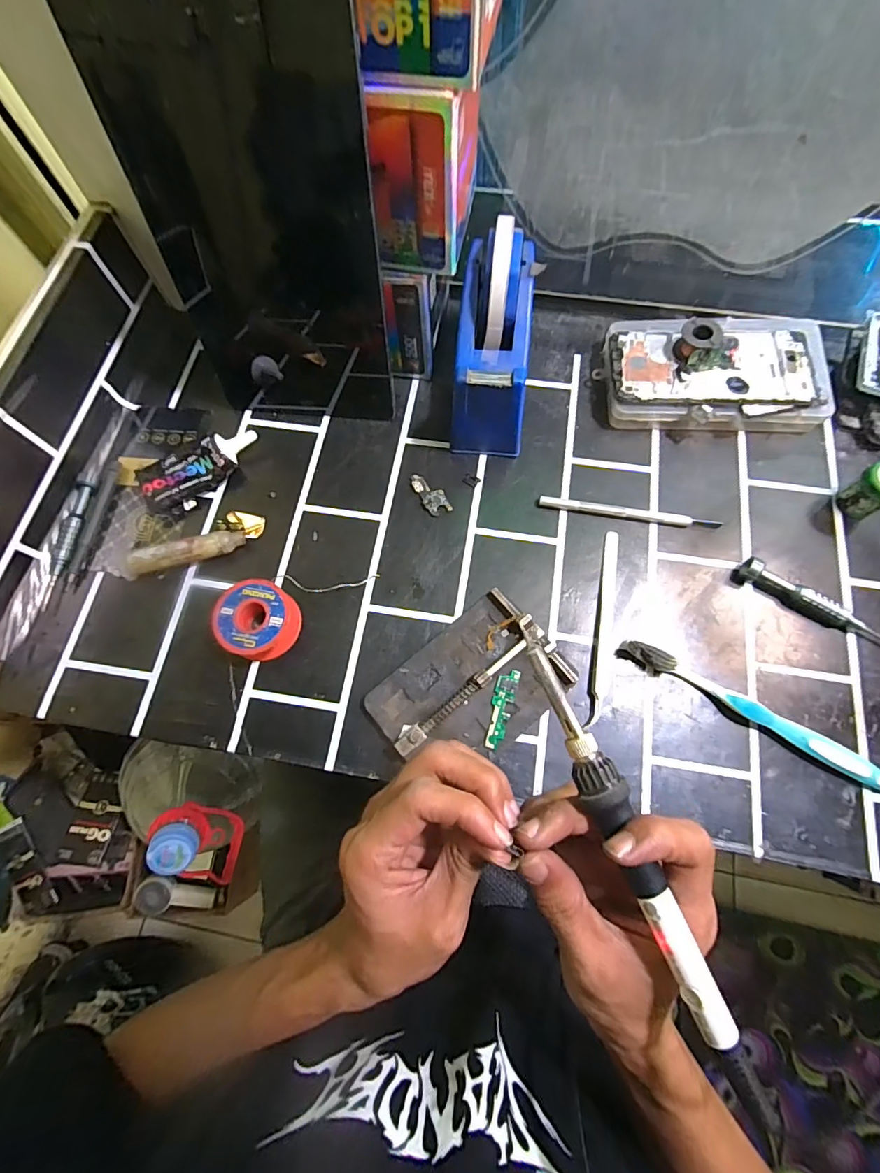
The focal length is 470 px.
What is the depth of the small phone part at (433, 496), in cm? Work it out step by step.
Edges: (414, 474), (438, 516)
True size across the line of sight ≈ 4.0 cm
Size in pixels = √((438 − 414)² + (516 − 474)²) = 48 px
Depth = focal length × true size / size in pixels = 470 × 4.0 / 48 = 39.2 cm
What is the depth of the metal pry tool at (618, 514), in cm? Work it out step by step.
Edges: (535, 501), (720, 527)
True size across the line of sight ≈ 14.7 cm
Size in pixels = √((720 − 535)² + (527 − 501)²) = 187 px
Depth = focal length × true size / size in pixels = 470 × 14.7 / 187 = 36.9 cm
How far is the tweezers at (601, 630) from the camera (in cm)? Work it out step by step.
Edges: (609, 530), (596, 723)
True size across the line of sight ≈ 14.1 cm
Size in pixels = √((609 − 596)² + (723 − 530)²) = 193 px
Depth = focal length × true size / size in pixels = 470 × 14.1 / 193 = 34.3 cm
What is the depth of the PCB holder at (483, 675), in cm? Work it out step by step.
Edges: (403, 760), (548, 640)
True size across the line of sight ≈ 13.0 cm
Size in pixels = √((548 − 403)² + (760 − 640)²) = 188 px
Depth = focal length × true size / size in pixels = 470 × 13.0 / 188 = 32.5 cm
